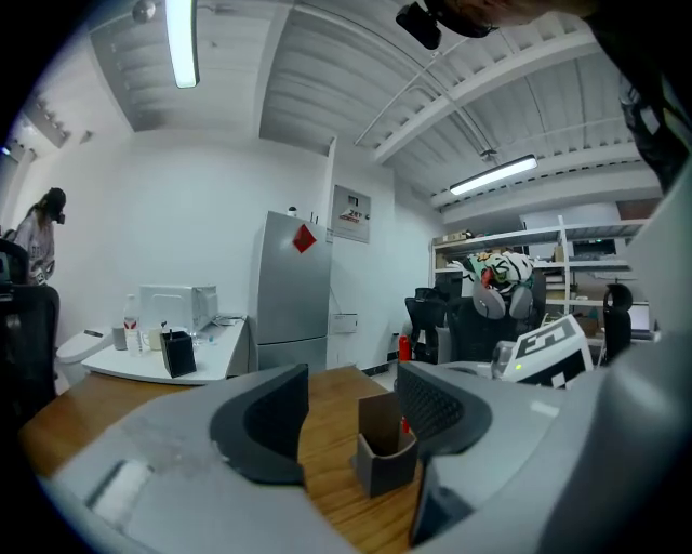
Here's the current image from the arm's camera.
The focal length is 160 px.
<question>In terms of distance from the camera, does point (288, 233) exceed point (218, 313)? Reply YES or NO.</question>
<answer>NO</answer>
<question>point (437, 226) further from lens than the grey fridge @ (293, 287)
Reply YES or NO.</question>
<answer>YES</answer>
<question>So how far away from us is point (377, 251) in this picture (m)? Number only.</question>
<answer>1.82</answer>
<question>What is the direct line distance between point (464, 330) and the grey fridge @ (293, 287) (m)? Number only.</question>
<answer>1.02</answer>
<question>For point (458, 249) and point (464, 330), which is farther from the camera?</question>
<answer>point (458, 249)</answer>
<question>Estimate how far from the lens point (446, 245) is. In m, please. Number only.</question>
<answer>2.33</answer>
